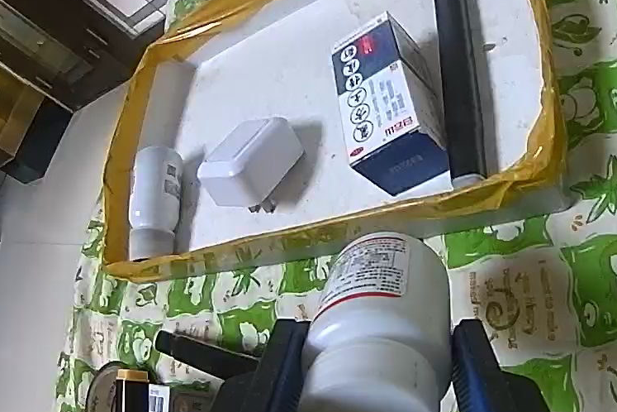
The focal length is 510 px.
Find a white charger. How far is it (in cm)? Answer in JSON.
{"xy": [253, 174], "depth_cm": 24.6}
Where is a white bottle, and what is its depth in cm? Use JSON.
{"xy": [154, 190], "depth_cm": 30.3}
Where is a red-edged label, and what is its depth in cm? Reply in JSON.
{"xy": [372, 270], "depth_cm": 12.1}
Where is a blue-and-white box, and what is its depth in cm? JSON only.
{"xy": [390, 107], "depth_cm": 20.4}
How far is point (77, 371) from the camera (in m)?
0.294
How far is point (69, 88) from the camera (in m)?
2.280
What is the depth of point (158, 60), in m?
0.372
